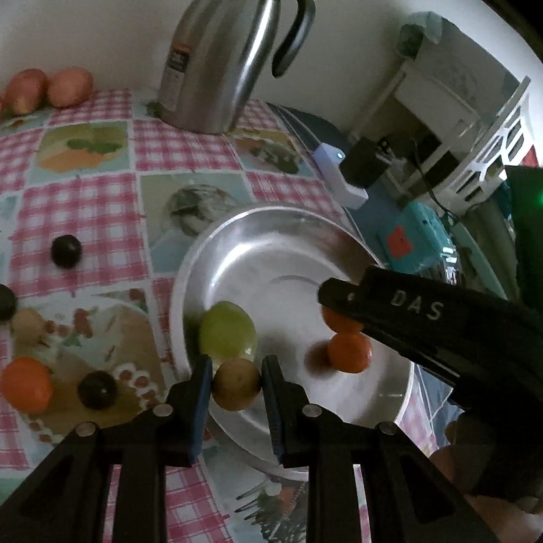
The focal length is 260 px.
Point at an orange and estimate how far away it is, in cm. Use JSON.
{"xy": [348, 351], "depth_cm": 18.4}
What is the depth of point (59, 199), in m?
0.186
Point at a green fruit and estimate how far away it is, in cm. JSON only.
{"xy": [228, 336], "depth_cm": 15.6}
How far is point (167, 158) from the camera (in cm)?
24.7
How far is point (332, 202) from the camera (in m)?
0.312
